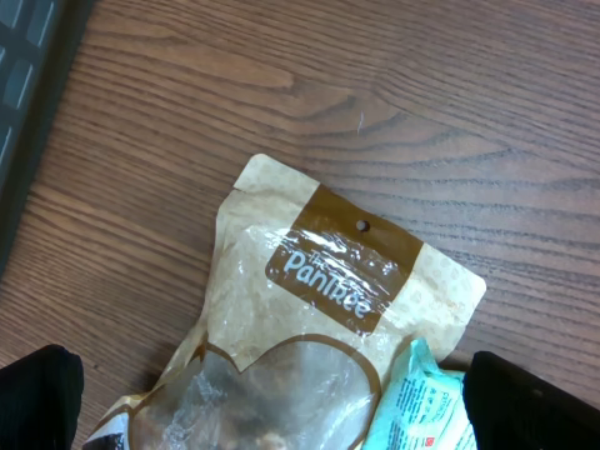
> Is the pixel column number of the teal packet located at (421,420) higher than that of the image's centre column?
yes
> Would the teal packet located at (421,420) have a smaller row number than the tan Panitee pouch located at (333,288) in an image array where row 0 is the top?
no
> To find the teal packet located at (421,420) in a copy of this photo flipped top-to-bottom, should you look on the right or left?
right
